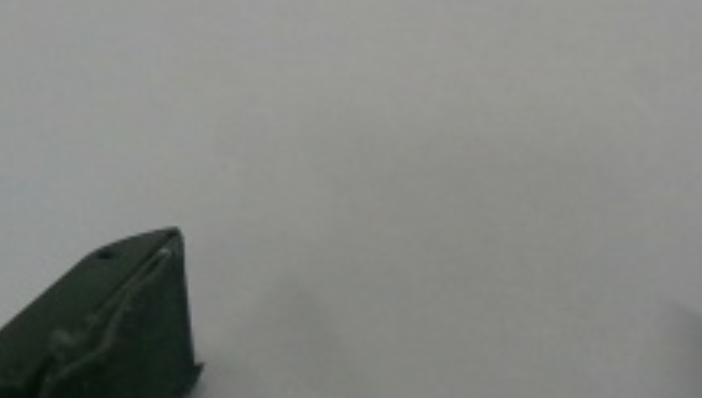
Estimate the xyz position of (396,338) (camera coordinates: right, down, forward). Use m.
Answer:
(0.007, 0.021, 0.105)

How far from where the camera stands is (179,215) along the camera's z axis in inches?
4.88

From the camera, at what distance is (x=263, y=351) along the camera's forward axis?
106mm

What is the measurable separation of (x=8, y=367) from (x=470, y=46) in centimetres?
11.1

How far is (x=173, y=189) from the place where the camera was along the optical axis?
12.8cm

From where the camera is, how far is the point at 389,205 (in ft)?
0.400

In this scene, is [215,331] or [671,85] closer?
[215,331]

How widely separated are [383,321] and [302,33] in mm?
72

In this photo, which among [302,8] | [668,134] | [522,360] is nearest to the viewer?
[522,360]

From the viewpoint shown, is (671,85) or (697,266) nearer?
(697,266)

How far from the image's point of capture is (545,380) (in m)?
0.099

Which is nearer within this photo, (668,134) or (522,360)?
(522,360)

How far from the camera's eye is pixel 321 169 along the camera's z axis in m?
0.128

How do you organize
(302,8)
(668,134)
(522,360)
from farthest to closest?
(302,8), (668,134), (522,360)

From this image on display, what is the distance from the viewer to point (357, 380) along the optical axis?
0.102m

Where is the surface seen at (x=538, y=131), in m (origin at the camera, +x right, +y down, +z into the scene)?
(0.035, -0.013, 0.130)

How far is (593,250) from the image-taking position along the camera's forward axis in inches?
4.42

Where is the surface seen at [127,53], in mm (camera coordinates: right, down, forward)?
(-46, -30, 153)

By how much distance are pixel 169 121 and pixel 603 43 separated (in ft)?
0.294

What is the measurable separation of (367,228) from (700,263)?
0.055m

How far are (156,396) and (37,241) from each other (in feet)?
0.181

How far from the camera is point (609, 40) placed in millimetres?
146

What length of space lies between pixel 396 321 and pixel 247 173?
0.041m
